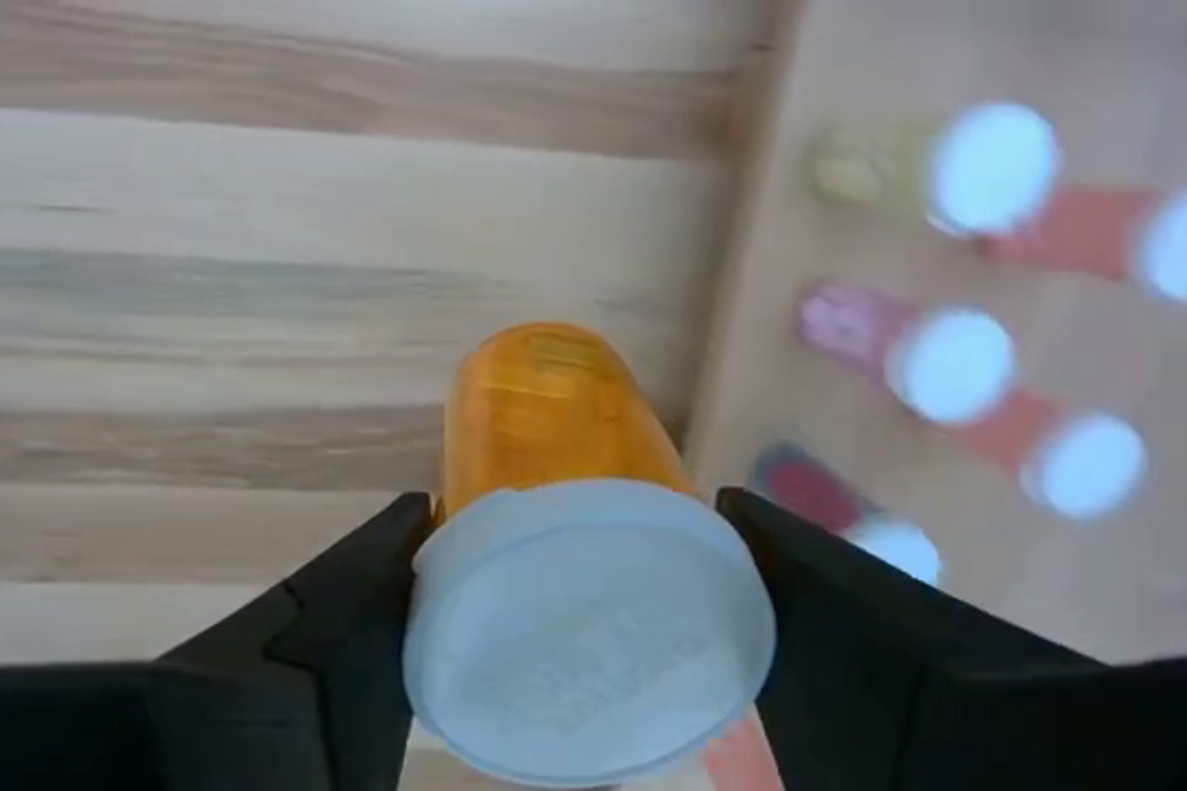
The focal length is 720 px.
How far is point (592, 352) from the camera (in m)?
0.13
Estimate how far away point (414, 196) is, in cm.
24.4
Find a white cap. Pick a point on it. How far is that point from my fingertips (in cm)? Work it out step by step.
Where the fingertips would meet: at (569, 526), depth ≈ 11.0 cm
White cap: at (592, 636), depth ≈ 8.1 cm
Ahead = object depth − fingertip depth = 8.1 − 11.0 = -2.9 cm
Right of the fingertips ≈ 0.0 cm
Down from the fingertips ≈ 0.8 cm
Straight-line distance = √(ahead² + right² + down²) = √((-2.9)² + 0.0² + 0.8²) = 3.0 cm
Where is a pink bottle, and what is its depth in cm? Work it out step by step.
Location: (1115, 231)
Opposite edges: (1088, 274), (1092, 186)
Size in pixels = √((1092 − 1088)² + (274 − 186)²) = 88 px
Physical size ≈ 2.2 cm
Distance = focal length × physical size ÷ size in pixels = 720 × 2.2 ÷ 88 = 18.0 cm
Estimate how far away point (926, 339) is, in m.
0.17
